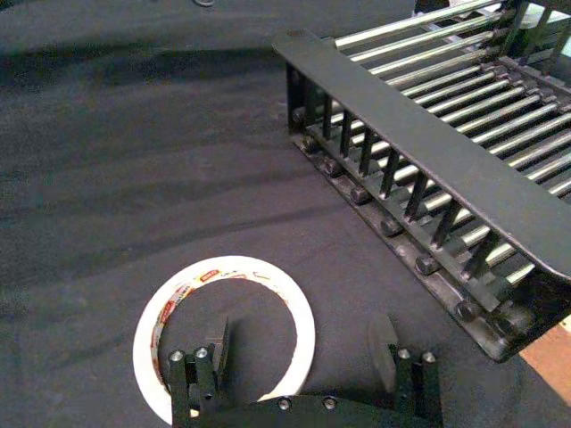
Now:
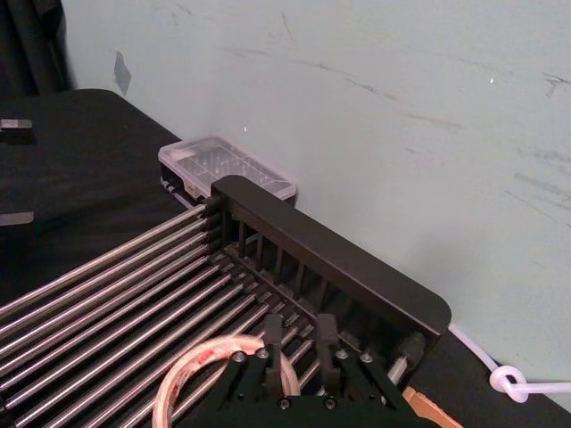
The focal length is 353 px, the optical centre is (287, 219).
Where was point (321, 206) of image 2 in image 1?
out of view
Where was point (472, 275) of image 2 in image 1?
out of view
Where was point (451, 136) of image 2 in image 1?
out of view
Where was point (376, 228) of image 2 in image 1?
out of view
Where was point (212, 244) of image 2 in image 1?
[490, 51]
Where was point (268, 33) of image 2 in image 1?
out of view
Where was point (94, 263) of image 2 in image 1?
[415, 24]
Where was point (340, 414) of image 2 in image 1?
on the gripper
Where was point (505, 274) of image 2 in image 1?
out of view
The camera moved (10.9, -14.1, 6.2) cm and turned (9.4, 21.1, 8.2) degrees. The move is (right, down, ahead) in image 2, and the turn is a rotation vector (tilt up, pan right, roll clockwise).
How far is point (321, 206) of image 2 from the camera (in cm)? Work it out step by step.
Same point in image 1: out of view, so can't triangulate
Depth ≈ 38.3 cm
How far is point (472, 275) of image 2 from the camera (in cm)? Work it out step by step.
Same point in image 1: out of view, so can't triangulate
Depth ≈ 28.7 cm
